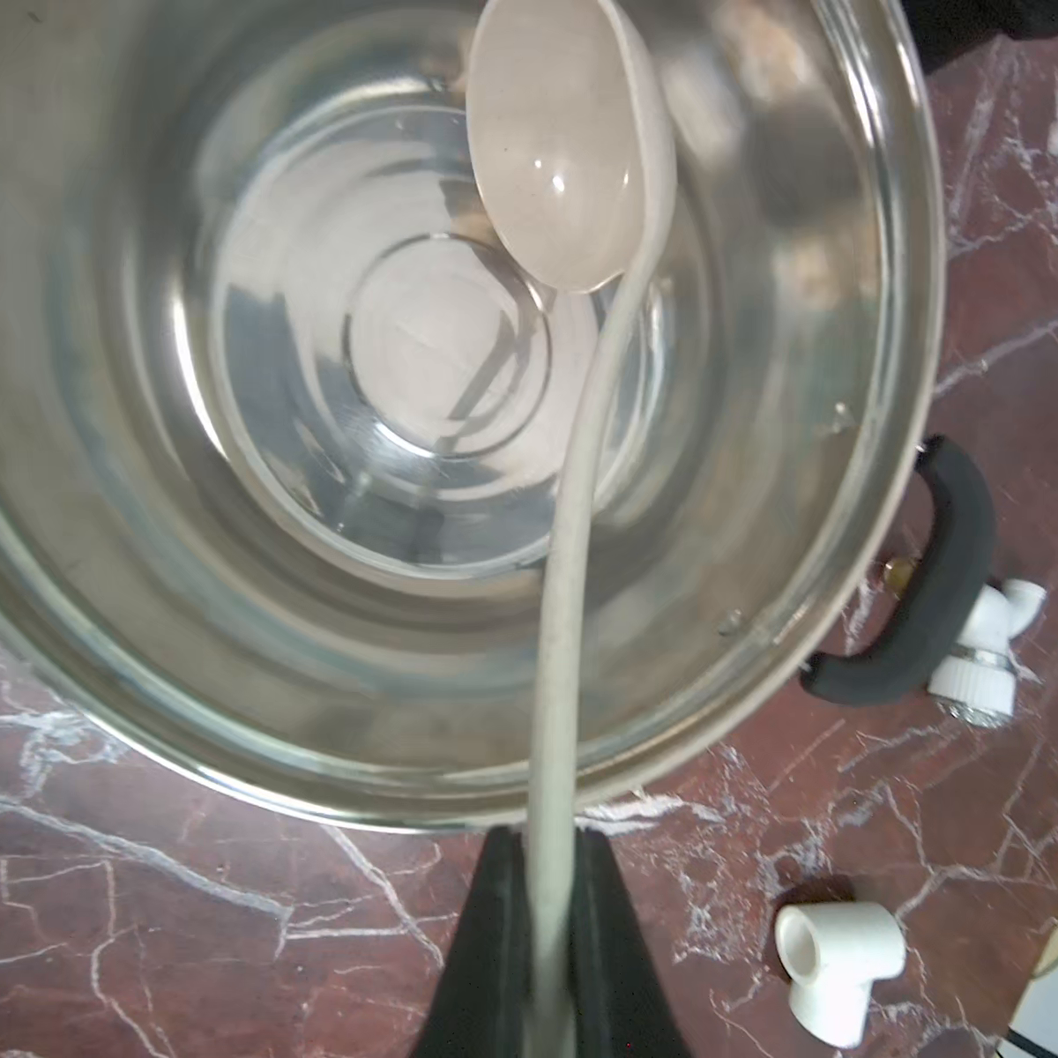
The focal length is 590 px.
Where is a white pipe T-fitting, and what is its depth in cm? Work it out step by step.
Position in the image: (837, 960)
Opposite edges: (790, 978), (902, 970)
Size in the image = √((902 - 790)² + (978 - 970)²) = 112 px
Physical size ≈ 6.4 cm
Depth = focal length · physical size / size in the image = 590 · 6.4 / 112 = 33.7 cm
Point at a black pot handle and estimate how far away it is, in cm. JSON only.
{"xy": [941, 587], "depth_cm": 18.4}
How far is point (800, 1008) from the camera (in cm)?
32.8
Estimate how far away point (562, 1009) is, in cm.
6.9
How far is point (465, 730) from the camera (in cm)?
17.8
